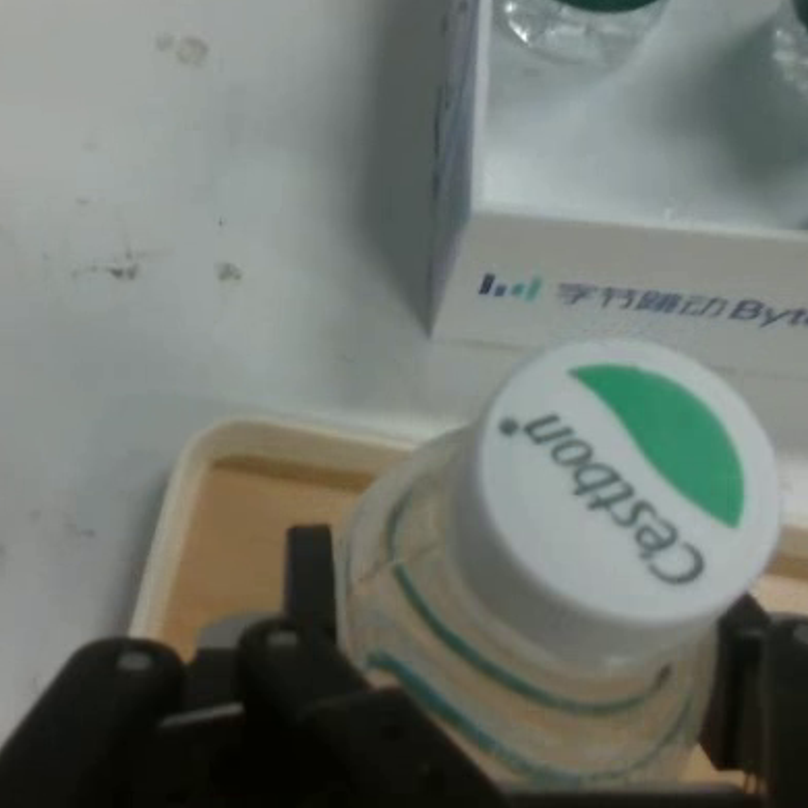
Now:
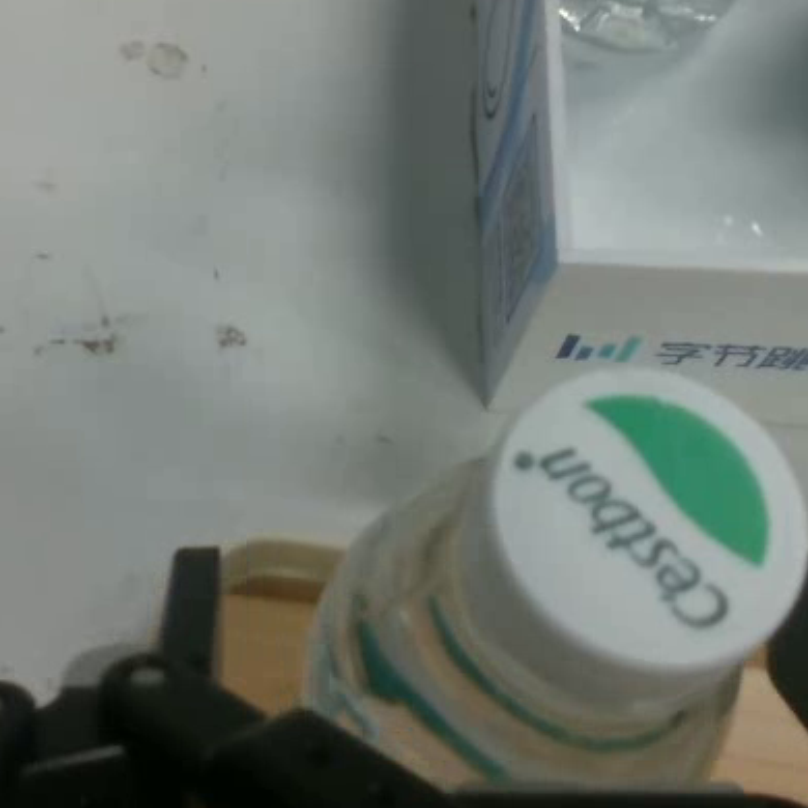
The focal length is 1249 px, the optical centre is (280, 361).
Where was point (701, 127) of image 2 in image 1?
[623, 126]
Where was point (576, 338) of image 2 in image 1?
[493, 277]
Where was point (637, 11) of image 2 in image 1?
[579, 30]
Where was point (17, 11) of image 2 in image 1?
[73, 7]
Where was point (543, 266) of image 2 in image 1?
[462, 216]
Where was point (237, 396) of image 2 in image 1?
[231, 319]
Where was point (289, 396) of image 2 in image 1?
[272, 321]
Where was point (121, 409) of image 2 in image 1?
[138, 323]
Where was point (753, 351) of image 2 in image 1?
[630, 294]
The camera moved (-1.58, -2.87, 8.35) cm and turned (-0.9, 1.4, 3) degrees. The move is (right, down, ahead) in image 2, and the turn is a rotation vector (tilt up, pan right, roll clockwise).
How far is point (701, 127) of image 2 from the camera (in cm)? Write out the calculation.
Match in image 1: (623, 126)
Lens distortion: small
With the camera's turn undone = (623, 126) rotated by (0.9, -1.4, -3) degrees = (578, 90)
Shift in x = 578 - 701 = -123 px
Pixels from centre = 578 - 280 = 298 px
Depth = (focal length * move right - pixels from centre * move ahead) / shift = (1249 * (-1.58) - 298 * 8.35) / (-123) = (-1973.42 - 2488.3) / (-123) = -4461.72 / (-123) = 36.3 cm
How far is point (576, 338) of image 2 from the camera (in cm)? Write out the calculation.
Match in image 1: (493, 277)
Lens distortion: small
With the camera's turn undone = (493, 277) rotated by (0.9, -1.4, -3) degrees = (457, 247)
Shift in x = 457 - 576 = -119 px
Pixels from centre = 457 - 280 = 177 px
Depth = (focal length * move right - pixels from centre * move ahead) / shift = (1249 * (-1.58) - 177 * 8.35) / (-119) = (-1973.42 - 1477.95) / (-119) = -3451.37 / (-119) = 29.0 cm
